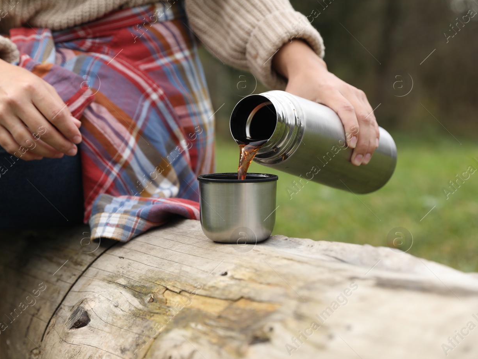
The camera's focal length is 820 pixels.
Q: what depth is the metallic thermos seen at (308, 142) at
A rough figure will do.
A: roughly 709 mm
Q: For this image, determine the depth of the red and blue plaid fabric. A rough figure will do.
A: roughly 783 mm
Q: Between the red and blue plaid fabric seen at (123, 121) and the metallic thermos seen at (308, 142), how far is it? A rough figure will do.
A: roughly 181 mm
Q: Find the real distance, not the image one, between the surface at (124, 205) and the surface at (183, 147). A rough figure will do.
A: roughly 121 mm
